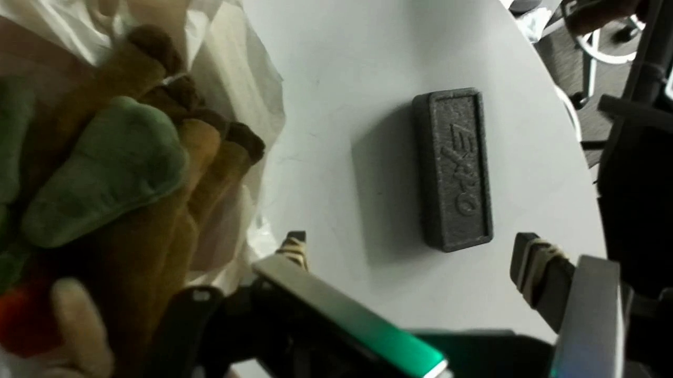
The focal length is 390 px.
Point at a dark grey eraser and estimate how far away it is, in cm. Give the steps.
Location: (456, 221)
Endpoints: (446, 91), (459, 249)
Apparent span = sqrt((459 - 446)**2 + (249 - 91)**2) = 159 px
Actual span ~ 12.5 cm
Distance from the camera = focal length * actual span / apparent span = 390 * 12.5 / 159 = 30.7 cm
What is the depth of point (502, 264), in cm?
35.7
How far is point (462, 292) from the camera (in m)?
0.347
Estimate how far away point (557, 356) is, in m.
0.075
